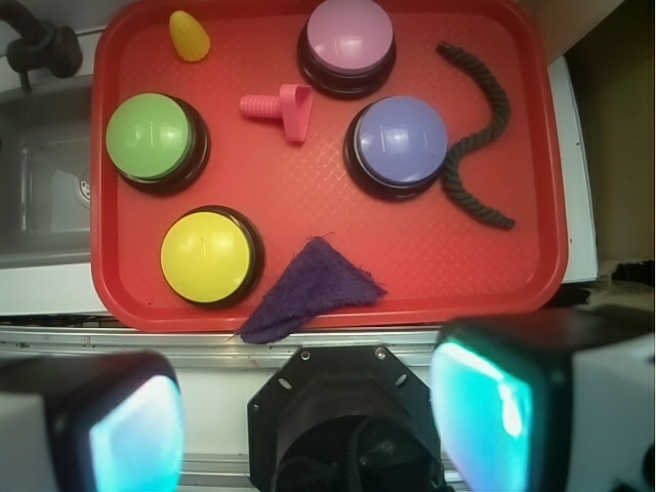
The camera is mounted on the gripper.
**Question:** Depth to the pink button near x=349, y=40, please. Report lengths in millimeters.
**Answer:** 267 mm

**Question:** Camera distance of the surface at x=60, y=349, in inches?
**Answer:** 11.4 in

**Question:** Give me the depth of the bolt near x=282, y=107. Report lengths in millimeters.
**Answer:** 262 mm

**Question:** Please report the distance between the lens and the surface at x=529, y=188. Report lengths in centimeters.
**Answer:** 29.8 cm

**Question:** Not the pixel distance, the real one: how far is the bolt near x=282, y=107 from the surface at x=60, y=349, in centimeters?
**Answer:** 28.8 cm

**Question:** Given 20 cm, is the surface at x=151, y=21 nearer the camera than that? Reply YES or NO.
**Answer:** NO

